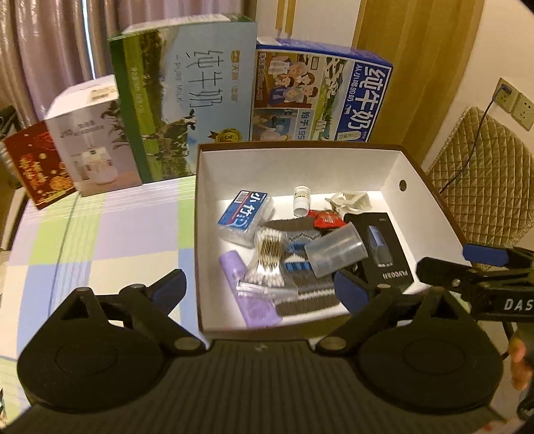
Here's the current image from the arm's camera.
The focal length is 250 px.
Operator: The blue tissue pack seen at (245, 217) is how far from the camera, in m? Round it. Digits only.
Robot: 0.35
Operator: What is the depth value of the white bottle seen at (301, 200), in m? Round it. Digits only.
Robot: 0.39
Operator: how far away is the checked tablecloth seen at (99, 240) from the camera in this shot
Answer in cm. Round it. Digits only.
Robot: 34
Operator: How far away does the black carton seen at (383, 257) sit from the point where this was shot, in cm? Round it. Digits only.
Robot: 31
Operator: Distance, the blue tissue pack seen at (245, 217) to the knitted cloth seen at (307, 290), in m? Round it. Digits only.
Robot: 0.13
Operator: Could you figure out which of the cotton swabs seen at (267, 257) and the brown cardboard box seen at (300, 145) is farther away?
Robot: brown cardboard box
